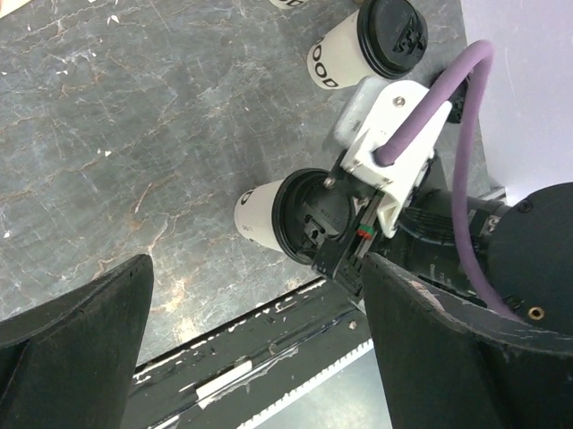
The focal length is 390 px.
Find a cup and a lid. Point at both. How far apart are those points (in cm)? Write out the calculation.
Cup: at (376, 44), depth ≈ 38.4 cm
Lid: at (395, 26), depth ≈ 39.3 cm
Gap across the image ≈ 3.2 cm
Depth gap = 39.3 − 38.4 = 0.9 cm
Distance = √(gap across the image² + depth gap²) = √(3.2² + 0.9²) = 3.3 cm
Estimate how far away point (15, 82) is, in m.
0.326
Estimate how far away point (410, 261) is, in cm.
23.4
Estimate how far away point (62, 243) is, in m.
0.347
